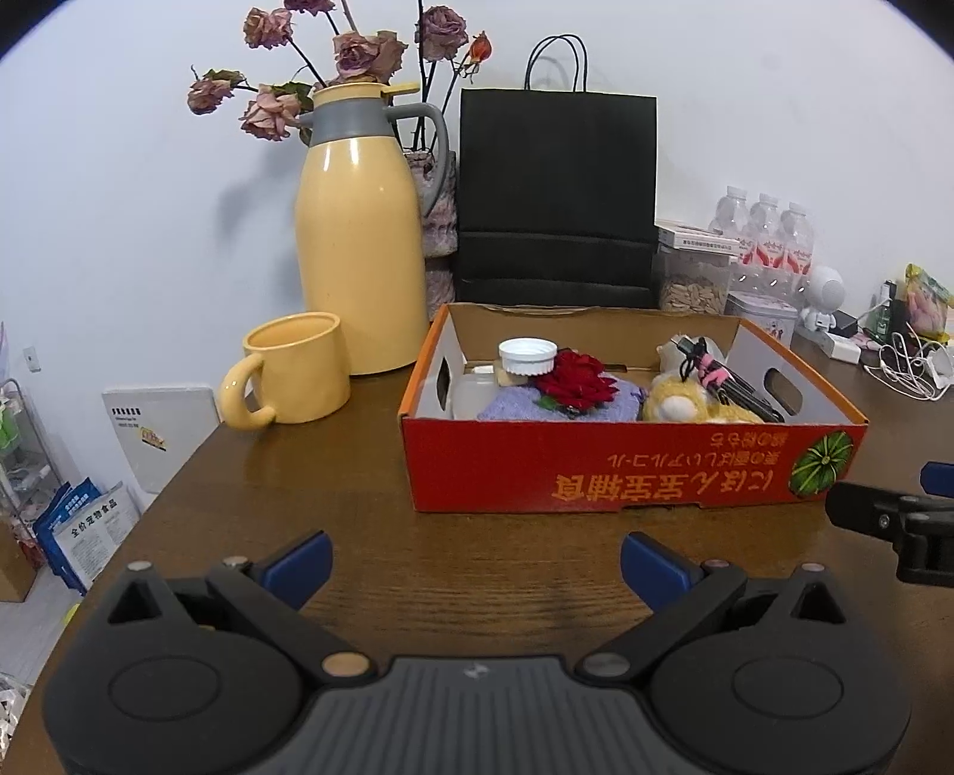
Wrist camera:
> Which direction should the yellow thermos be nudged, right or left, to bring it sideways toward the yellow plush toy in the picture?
right
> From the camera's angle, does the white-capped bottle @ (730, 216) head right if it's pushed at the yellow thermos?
no
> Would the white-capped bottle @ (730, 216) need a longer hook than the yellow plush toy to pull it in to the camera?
yes
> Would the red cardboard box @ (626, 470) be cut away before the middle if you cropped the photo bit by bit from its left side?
no
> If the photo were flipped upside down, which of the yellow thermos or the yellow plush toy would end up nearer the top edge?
the yellow plush toy
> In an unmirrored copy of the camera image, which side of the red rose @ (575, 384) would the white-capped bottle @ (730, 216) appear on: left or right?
right
